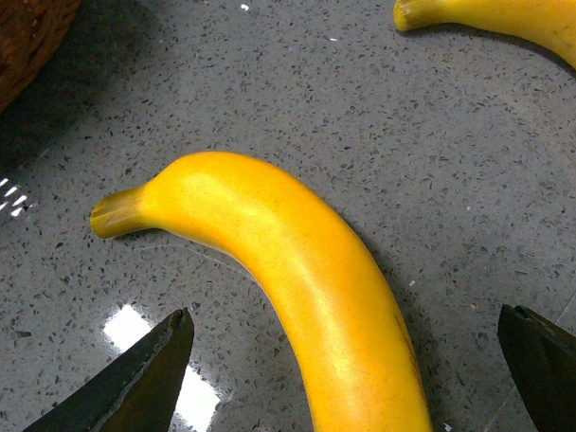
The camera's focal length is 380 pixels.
[request] In the wrist view, how should the gripper be shifted to sit in line with the wicker basket @ (33, 26), in centimetres?
[reply] left 12.6 cm and up 6.6 cm
[request] If the hand keeps moving straight where it points, how far until the fingertips are level with the wicker basket @ (33, 26), in centimetres?
[reply] 11.1 cm
[request] How much should the claw move across and up or down to aim at the banana @ (231, 203), in centimetres?
[reply] left 3.2 cm and up 1.5 cm
[request] Along the gripper's forward direction, how far do the fingertips have left to the banana @ (231, 203), in centimetres?
[reply] 3.7 cm
